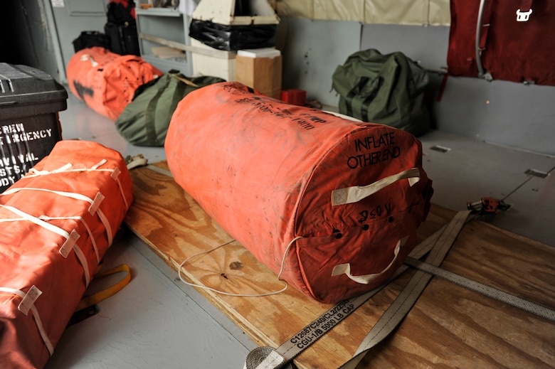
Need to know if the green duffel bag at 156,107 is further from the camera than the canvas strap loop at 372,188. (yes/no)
yes
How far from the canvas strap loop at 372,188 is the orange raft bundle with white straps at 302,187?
approximately 0.19 m
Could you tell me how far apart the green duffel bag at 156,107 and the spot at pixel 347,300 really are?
approximately 1.53 m
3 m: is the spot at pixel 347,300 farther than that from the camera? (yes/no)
no
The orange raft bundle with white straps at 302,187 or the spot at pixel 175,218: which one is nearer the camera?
the orange raft bundle with white straps at 302,187
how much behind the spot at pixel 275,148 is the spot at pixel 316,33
approximately 2.17 m
